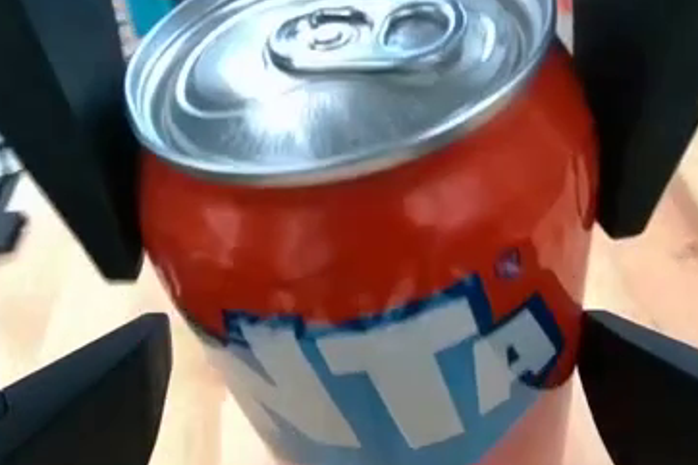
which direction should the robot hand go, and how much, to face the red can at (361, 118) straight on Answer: Left 0.6 cm, up 4.3 cm
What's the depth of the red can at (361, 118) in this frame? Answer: 6.9 cm
